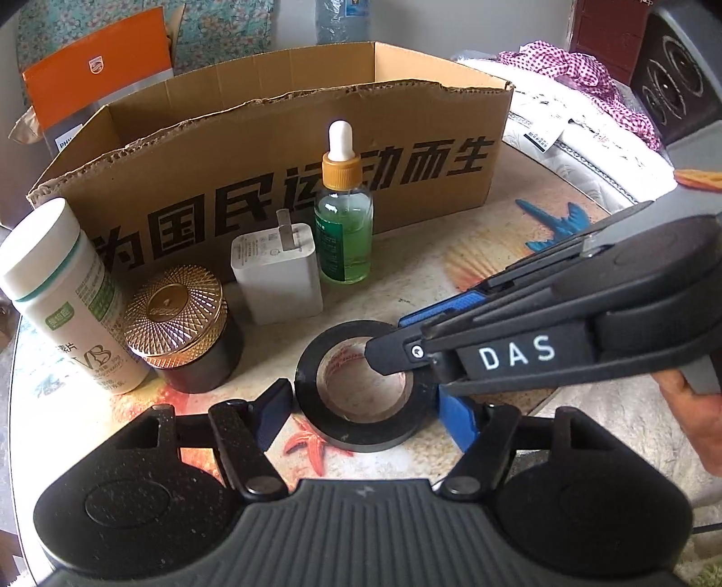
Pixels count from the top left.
Taking depth into account, the open cardboard box at (270, 149) and the black tape roll at (361, 433) are 146 mm apart.
To fit around the white plug adapter, the fingers should spread 42 mm.
Straight-line distance, the green dropper bottle at (344, 225) to the tabletop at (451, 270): 86 mm.
The white plug adapter has a depth from the camera of 165 mm.
Measured in 3D, the distance from the white plug adapter at (277, 275) to the gold patterned lid at (180, 325) is 55 mm.
Looking through the camera, the green dropper bottle is about 177 mm away.
